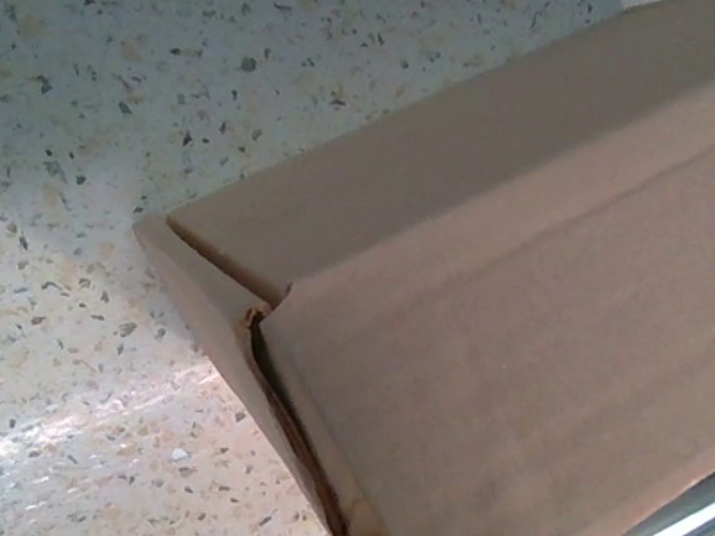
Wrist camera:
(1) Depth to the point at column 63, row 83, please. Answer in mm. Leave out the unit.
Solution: 155
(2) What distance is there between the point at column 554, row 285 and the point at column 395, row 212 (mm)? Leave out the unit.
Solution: 22
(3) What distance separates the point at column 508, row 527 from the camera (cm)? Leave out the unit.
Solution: 7
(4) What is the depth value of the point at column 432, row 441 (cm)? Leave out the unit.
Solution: 7
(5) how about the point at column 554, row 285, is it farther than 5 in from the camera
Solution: No.
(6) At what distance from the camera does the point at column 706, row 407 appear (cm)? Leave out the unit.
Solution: 8
